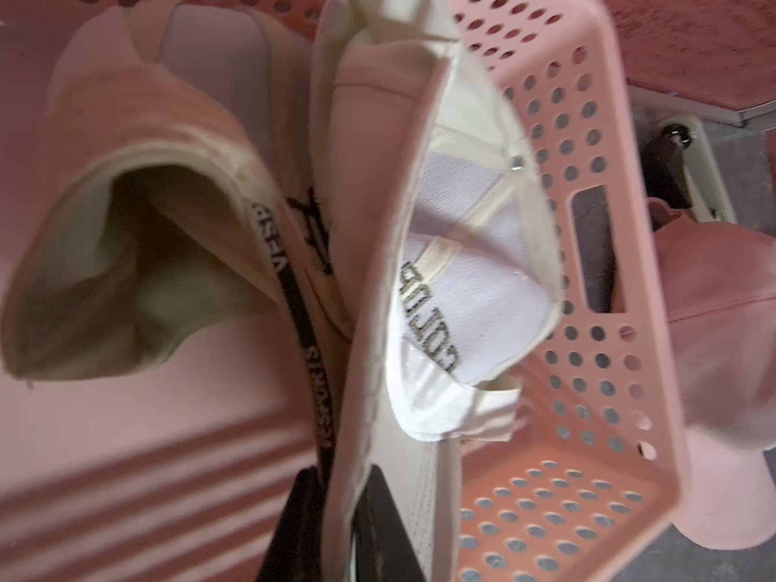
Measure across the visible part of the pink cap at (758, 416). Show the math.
True size ≈ 26.2 cm
Endpoints: (745, 227), (767, 539)
Apparent size = √((767 - 745)² + (539 - 227)²) = 313 px
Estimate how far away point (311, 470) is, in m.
0.09
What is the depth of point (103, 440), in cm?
15.2
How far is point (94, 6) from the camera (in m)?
0.15
